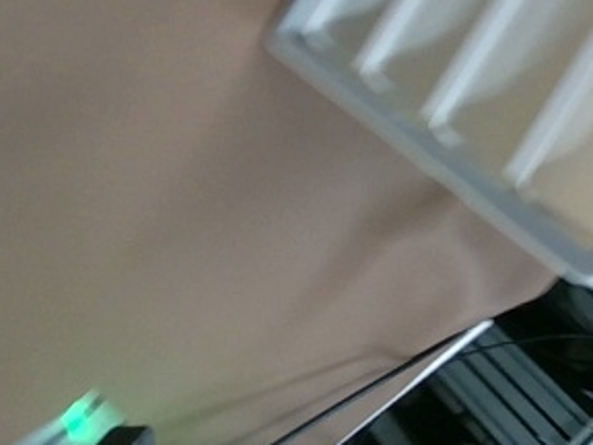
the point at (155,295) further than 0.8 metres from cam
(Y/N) N
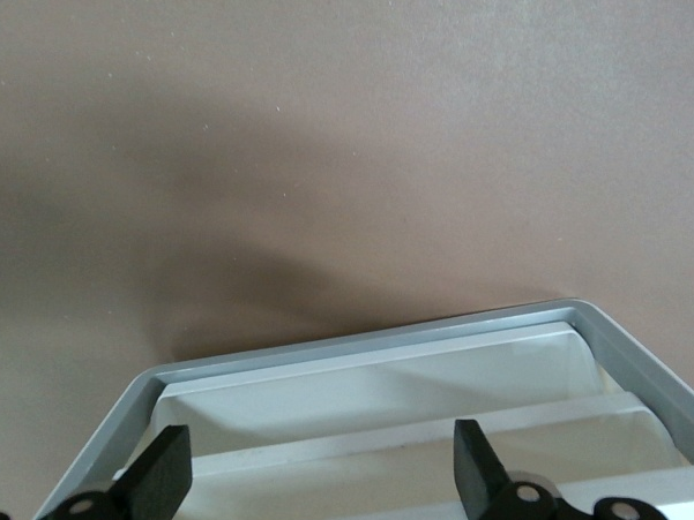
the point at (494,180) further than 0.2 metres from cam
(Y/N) Y
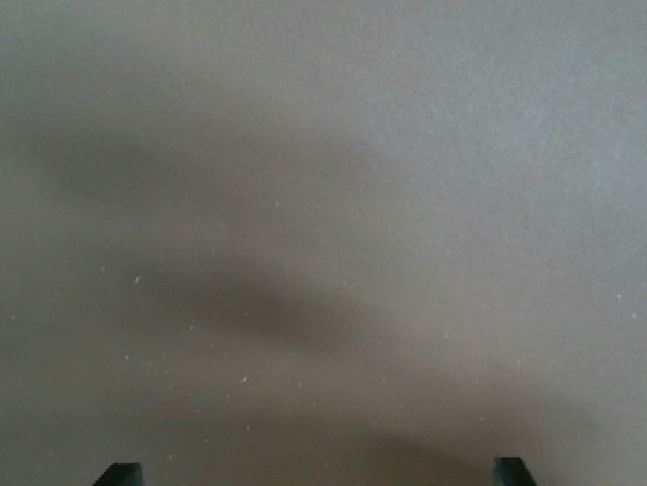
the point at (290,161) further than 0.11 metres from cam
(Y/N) Y
